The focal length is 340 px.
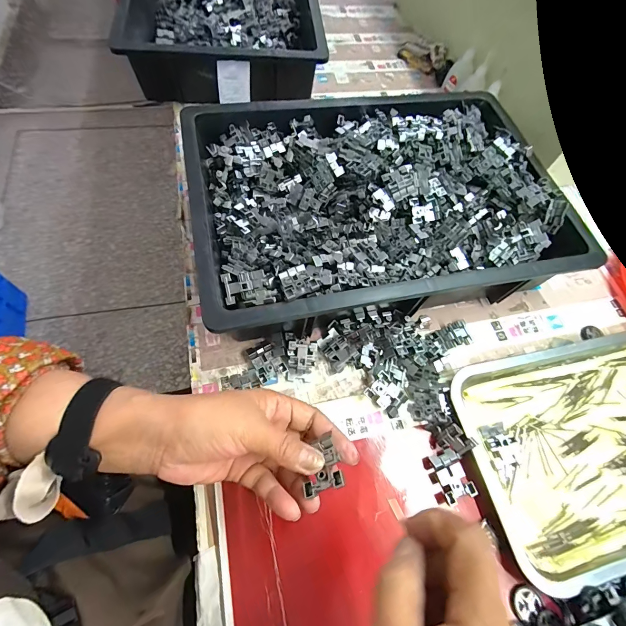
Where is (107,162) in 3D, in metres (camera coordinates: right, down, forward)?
(-0.956, -0.702, 1.569)

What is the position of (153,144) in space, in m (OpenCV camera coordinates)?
(-0.758, -0.801, 1.604)

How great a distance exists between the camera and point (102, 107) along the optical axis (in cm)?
179.4

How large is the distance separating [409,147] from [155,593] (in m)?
0.534

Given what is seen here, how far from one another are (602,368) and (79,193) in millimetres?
1820

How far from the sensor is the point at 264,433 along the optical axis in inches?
9.75

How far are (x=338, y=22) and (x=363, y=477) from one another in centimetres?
91.1

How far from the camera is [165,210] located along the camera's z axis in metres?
1.388

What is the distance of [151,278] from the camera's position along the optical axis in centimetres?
124.9

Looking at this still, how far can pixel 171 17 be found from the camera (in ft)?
2.196

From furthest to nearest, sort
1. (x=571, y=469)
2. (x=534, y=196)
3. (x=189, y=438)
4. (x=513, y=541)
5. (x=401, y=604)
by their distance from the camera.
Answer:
(x=534, y=196)
(x=571, y=469)
(x=513, y=541)
(x=189, y=438)
(x=401, y=604)

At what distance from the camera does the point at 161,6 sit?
681 millimetres

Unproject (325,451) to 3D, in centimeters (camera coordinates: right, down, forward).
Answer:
(1.0, 10.9, 26.7)

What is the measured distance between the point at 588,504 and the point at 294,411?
12.91 inches

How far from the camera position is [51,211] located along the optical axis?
137.8 cm

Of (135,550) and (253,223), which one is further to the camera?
(253,223)

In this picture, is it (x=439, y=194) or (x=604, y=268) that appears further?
(x=604, y=268)

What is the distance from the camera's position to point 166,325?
3.769 feet

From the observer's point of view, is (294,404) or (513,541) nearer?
(294,404)

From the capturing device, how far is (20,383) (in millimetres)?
233

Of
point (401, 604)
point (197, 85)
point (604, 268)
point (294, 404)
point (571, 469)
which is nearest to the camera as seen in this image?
point (401, 604)

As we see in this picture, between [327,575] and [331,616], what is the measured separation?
3.0 cm

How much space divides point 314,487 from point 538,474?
0.263 metres
